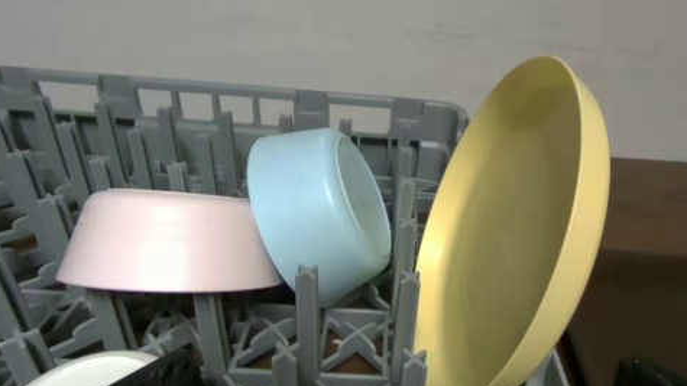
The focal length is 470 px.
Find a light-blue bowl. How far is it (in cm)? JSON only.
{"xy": [314, 191], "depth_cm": 25.8}
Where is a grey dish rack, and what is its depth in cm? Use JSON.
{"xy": [54, 152], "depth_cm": 45.8}
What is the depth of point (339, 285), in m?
0.28
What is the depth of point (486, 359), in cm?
22.8
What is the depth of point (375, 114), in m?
0.47
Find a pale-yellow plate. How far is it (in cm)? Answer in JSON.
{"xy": [517, 217], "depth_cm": 26.1}
